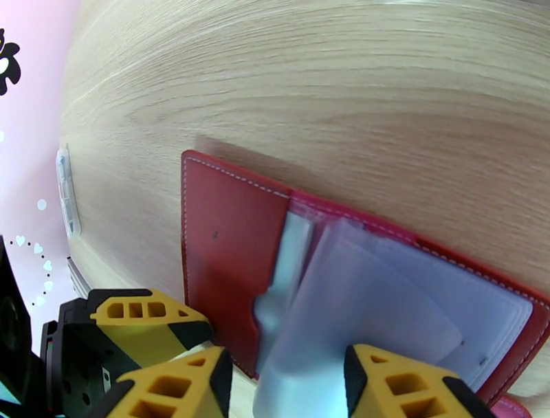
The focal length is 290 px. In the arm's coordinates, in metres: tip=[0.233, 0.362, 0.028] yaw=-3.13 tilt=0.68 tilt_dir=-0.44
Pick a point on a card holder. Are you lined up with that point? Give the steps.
Card holder: at (236, 211)
Where the gripper would land if lowered vertically: (311, 340)
Gap right in the picture: about -0.035 m
Gap up in the picture: about 0.045 m
Picture right, in the arm's axes = (cos(yaw), sin(yaw)) = (cos(-3.13), sin(-3.13)) = (-1.000, -0.012)
Picture up, in the arm's axes = (-sin(yaw), cos(yaw)) = (0.012, -1.000)
Move = gap right * picture right + gap up * picture up = -0.035 * (-1.000, -0.012) + 0.045 * (0.012, -1.000) = (0.036, -0.045) m
New position = tip + move = (0.233, 0.362) + (0.036, -0.045) = (0.269, 0.317) m
Distance to move = sqrt(0.036^2 + (-0.045)^2) = 0.058 m
Lined up (within 0.02 m)? 0.058 >= 0.02, so no
